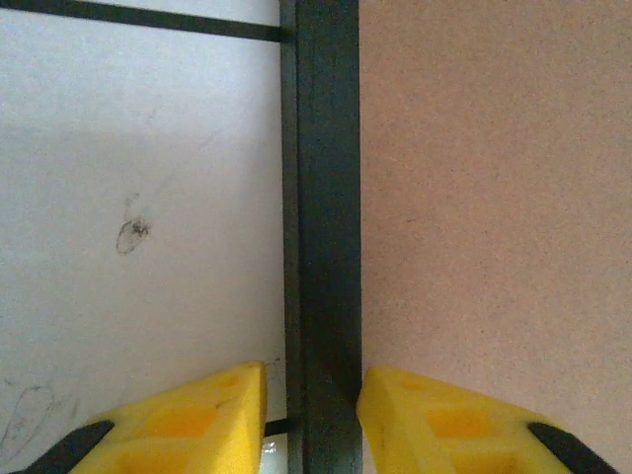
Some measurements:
[INFO] lens-to-spot at pixel x=37, y=319 distance: 0.083 m
[INFO] estimated depth of the spot at pixel x=614, y=18: 0.130 m
[INFO] the spot at pixel x=386, y=406 z-depth: 0.078 m
[INFO] camera-to-spot at pixel x=146, y=178 distance: 0.088 m
[INFO] range to the spot at pixel x=321, y=86: 0.089 m
[INFO] the spot at pixel x=366, y=78 z distance from camera: 0.100 m
[INFO] sensor-to-spot at pixel x=447, y=109 distance: 0.108 m
